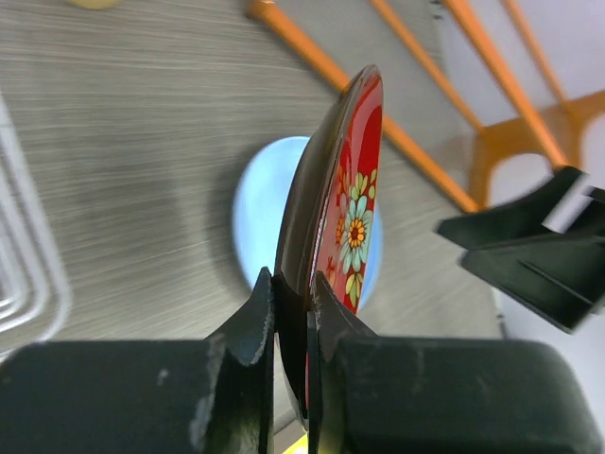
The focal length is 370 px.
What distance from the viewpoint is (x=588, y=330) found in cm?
68.5

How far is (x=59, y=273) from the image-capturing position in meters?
0.25

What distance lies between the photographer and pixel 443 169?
620mm

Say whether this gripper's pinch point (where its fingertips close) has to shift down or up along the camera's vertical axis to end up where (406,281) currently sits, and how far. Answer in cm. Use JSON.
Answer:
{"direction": "down", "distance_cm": 5.5}

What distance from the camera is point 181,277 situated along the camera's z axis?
0.31 metres

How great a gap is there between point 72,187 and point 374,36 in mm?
438

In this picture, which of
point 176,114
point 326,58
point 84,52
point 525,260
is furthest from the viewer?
point 326,58

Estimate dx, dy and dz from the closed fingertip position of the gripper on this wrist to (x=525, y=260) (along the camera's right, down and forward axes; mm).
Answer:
(147, 2, 89)

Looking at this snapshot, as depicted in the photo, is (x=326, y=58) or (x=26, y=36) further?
(x=326, y=58)

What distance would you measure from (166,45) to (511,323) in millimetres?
811

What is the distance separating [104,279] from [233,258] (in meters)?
0.11

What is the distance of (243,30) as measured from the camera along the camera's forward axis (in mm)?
381

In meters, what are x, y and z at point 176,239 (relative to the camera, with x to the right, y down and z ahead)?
(-0.107, 0.009, 0.311)

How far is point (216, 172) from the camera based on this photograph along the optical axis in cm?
34.3

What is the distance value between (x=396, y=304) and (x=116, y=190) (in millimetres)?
367

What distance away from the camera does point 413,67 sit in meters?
0.58

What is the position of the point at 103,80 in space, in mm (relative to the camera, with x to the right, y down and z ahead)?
(-156, -116, 287)

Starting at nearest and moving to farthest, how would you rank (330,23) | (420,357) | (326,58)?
1. (420,357)
2. (326,58)
3. (330,23)

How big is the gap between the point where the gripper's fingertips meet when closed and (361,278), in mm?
95

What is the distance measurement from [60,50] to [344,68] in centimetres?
31.0

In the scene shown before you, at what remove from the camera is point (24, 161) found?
249mm

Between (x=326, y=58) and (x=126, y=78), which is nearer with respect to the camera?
(x=126, y=78)

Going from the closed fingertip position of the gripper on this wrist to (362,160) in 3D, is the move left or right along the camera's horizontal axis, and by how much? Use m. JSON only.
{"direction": "right", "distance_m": 0.035}

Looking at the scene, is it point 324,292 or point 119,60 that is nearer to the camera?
point 324,292

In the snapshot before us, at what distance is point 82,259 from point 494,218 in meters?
0.32

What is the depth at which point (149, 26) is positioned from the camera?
0.32 meters

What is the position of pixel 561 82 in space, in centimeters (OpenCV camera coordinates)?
(43.7, -24.7, 62.0)
